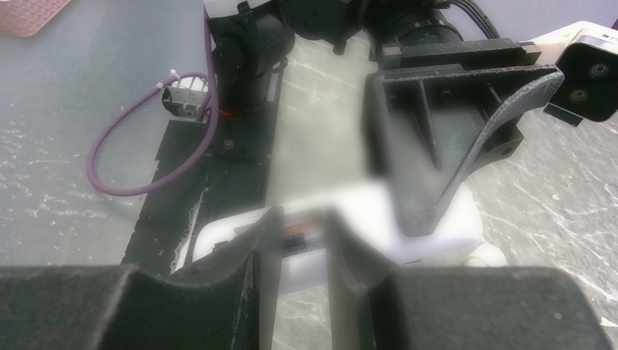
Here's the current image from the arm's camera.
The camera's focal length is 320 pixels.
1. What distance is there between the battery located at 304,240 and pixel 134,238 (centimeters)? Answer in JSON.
{"value_cm": 23.7}
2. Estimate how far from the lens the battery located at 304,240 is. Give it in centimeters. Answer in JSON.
{"value_cm": 15.1}
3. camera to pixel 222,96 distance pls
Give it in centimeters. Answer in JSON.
{"value_cm": 40.0}
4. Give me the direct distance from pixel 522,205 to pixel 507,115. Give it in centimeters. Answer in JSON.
{"value_cm": 36.1}
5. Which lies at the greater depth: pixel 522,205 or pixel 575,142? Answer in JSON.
{"value": "pixel 575,142"}
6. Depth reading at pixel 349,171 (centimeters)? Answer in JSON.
{"value_cm": 42.2}
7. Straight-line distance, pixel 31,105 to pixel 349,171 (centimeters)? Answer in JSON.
{"value_cm": 39.7}
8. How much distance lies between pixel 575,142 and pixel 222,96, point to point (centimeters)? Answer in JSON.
{"value_cm": 61.9}
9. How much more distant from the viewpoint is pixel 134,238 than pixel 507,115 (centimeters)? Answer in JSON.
{"value_cm": 14.7}
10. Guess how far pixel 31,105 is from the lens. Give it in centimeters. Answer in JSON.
{"value_cm": 37.5}
